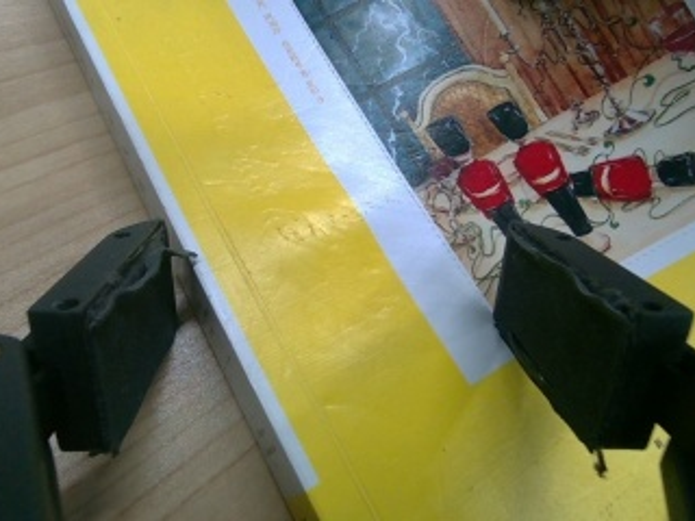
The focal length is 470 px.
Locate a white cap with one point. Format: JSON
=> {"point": null}
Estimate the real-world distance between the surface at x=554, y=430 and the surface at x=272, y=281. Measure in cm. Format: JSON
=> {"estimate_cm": 6.1}
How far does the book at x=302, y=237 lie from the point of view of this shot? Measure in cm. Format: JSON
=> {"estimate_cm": 10.3}
